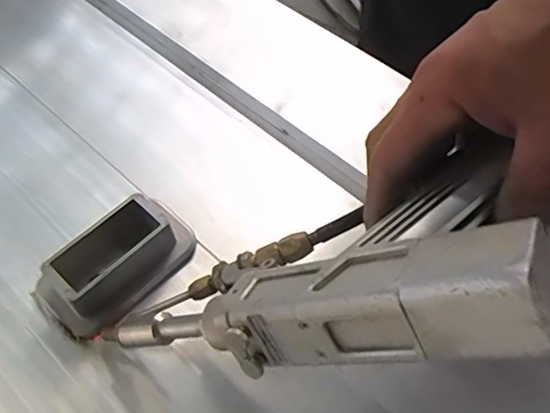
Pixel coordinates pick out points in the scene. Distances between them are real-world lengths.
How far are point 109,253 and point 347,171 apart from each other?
179mm

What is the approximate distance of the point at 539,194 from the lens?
0.681 feet

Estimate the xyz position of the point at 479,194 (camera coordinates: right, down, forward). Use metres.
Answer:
(0.085, -0.005, 0.219)

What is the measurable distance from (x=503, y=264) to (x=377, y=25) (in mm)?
484

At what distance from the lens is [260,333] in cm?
22.2

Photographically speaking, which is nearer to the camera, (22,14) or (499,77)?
(499,77)

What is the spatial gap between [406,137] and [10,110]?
34.0 centimetres

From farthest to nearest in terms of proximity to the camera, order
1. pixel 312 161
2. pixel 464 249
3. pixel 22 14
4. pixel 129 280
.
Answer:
pixel 22 14 → pixel 312 161 → pixel 129 280 → pixel 464 249

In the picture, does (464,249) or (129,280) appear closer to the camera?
(464,249)

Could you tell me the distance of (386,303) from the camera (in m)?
0.180

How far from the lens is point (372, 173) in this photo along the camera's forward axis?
24.1 centimetres

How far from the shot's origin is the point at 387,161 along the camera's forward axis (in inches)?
9.23

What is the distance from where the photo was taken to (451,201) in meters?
0.218

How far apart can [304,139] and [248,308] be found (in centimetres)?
20.4

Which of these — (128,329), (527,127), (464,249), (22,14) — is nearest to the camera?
(464,249)

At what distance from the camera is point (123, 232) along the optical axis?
35.1 centimetres

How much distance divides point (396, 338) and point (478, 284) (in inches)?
1.57

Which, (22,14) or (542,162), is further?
(22,14)

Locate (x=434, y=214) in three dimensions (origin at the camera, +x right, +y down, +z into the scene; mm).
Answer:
(65, 3, 215)

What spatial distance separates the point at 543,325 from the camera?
0.157m

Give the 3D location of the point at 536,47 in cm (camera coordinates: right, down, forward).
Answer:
(9.8, -5.9, 19.6)

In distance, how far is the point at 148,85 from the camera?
0.449 m

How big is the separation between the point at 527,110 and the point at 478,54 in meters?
0.029
